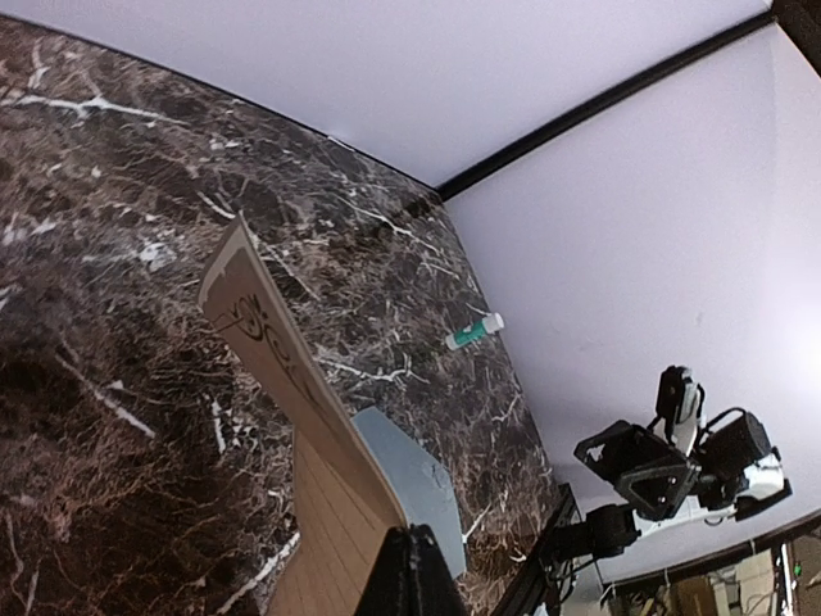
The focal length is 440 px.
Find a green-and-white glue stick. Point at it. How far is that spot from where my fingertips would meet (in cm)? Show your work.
Where the fingertips would meet: pixel (410, 543), depth ≈ 9.2 cm
Green-and-white glue stick: pixel (491, 324), depth ≈ 63.0 cm
Forward = object depth − fingertip depth = 63.0 − 9.2 = 53.8 cm
Right of the fingertips ≈ 13.1 cm
Down from the fingertips ≈ -3.4 cm
Total distance = √(forward² + right² + down²) = √(53.8² + 13.1² + (-3.4)²) = 55.5 cm
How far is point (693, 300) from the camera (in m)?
0.74
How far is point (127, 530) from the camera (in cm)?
20.7
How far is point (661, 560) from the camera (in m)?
0.74
